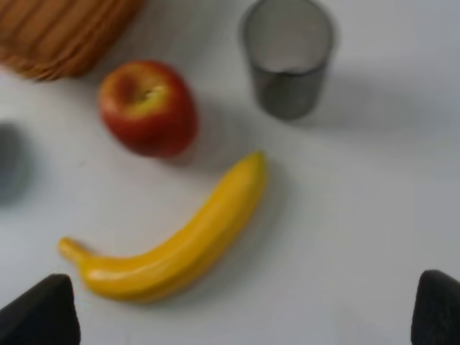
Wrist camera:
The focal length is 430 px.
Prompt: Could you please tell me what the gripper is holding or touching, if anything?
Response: The gripper doesn't appear to be holding or touching anything.

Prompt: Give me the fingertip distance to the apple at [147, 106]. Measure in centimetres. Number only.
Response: 24

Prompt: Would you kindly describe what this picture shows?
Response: The picture shows a pale surface with a yellow banana, a red apple, a grey cup-like object, part of a brown item and part of a dark grey item, with black gripper fingertips at the lower corners.

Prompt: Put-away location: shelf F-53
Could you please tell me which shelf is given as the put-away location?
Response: Shelf F-53.

